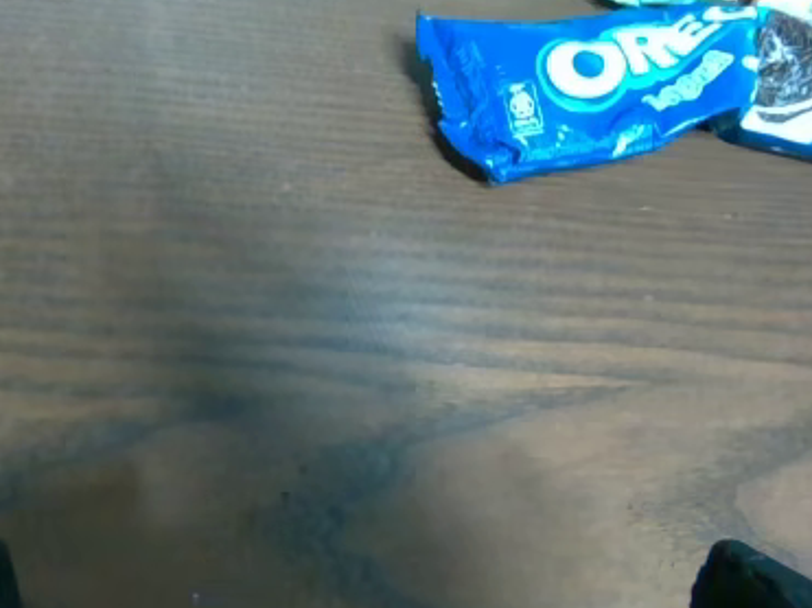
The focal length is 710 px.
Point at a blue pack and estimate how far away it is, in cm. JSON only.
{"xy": [576, 92], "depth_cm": 21.7}
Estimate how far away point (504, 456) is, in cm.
19.0
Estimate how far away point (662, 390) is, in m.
0.207
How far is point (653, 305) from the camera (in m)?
0.218
